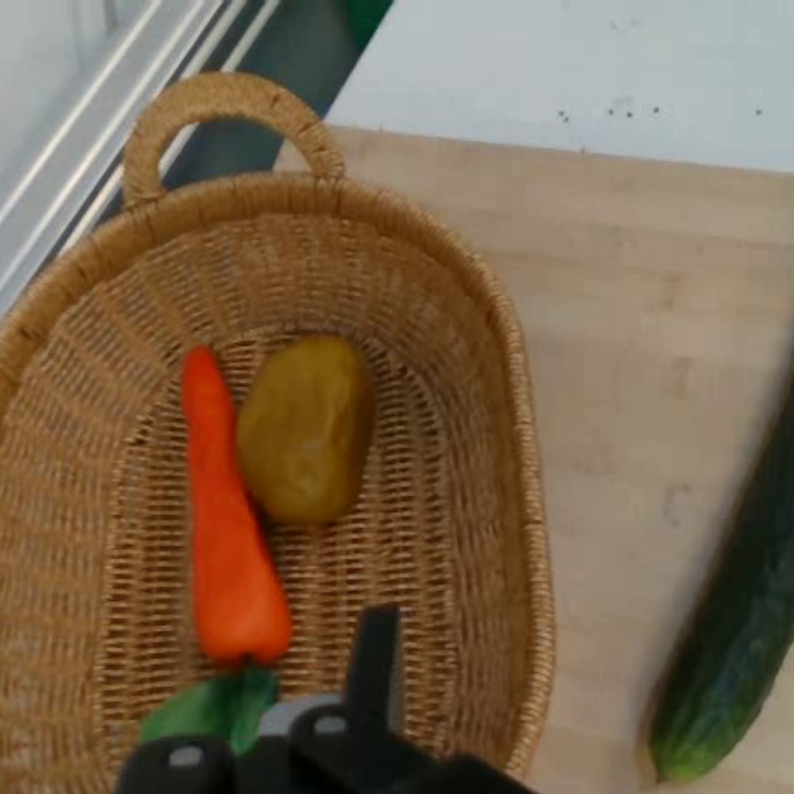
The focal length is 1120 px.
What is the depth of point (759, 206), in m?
0.590
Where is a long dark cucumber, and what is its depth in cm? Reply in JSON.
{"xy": [719, 683], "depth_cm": 44.5}
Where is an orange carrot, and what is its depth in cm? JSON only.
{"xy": [241, 611], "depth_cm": 48.7}
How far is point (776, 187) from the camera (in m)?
0.593
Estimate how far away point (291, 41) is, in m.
0.843
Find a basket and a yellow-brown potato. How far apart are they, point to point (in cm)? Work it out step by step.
Basket: pixel (60, 628), depth ≈ 52.1 cm
Yellow-brown potato: pixel (308, 415), depth ≈ 50.7 cm
Gap in the image plane ≈ 15.2 cm
Depth gap = 52.1 - 50.7 = 1.4 cm
Total distance = √(gap in the image plane² + depth gap²) = √(15.2² + 1.4²) = 15.3 cm
